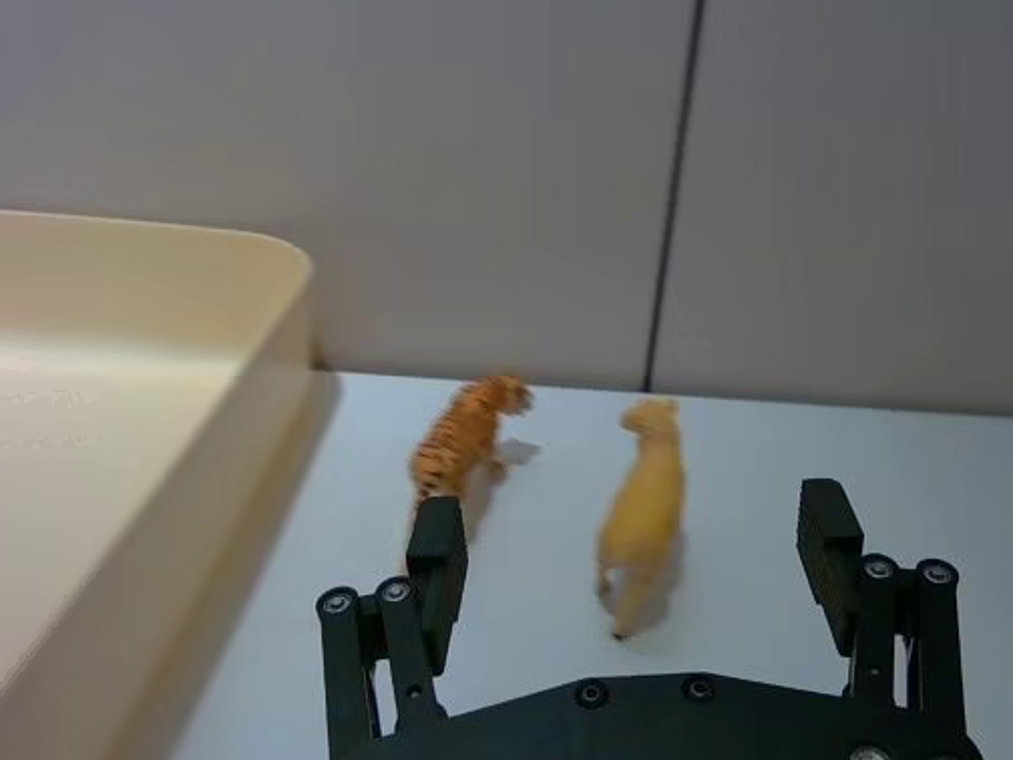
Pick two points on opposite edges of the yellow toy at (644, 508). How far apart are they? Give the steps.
True size ~ 10.3 cm
Endpoints: (620, 639), (666, 398)
Size in pixels = sqrt((666 - 620)**2 + (639 - 398)**2) = 245 px
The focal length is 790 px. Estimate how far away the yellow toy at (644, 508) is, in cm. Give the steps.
Distance from the camera = focal length * true size / size in pixels = 790 * 10.3 / 245 = 33.2 cm
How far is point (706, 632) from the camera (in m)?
0.34
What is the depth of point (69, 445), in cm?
38.0
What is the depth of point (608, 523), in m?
0.31
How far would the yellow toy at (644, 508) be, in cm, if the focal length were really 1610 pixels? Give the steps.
Distance from the camera = focal length * true size / size in pixels = 1610 * 10.3 / 245 = 67.7 cm
